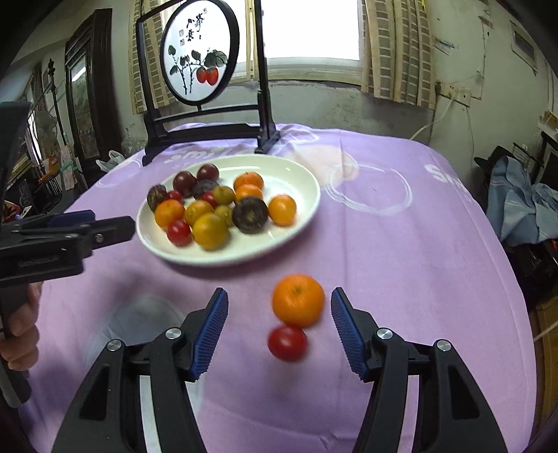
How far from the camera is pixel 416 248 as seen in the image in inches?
8.74

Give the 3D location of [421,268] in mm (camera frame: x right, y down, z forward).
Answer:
(158, 35, 202)

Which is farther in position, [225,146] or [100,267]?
[225,146]

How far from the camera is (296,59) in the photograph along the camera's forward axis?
78.3 cm

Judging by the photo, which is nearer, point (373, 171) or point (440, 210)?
point (440, 210)

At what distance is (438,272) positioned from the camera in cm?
19.4

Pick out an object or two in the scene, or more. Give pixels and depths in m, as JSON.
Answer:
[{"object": "white plate", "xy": [300, 181], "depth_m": 0.313}, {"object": "red tomato", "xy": [287, 342], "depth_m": 0.145}]

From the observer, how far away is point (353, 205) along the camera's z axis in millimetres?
286

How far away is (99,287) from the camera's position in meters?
0.205

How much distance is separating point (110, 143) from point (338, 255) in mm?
1736

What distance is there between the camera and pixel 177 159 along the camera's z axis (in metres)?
0.454

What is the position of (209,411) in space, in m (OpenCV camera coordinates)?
(-0.055, 0.137, 0.120)

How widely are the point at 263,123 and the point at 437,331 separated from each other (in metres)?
0.460

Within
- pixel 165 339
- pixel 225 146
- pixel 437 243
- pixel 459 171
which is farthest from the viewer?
pixel 459 171

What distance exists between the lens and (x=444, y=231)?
237 millimetres

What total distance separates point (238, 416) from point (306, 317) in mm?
99

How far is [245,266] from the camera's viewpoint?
227 mm

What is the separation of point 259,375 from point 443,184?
426 mm
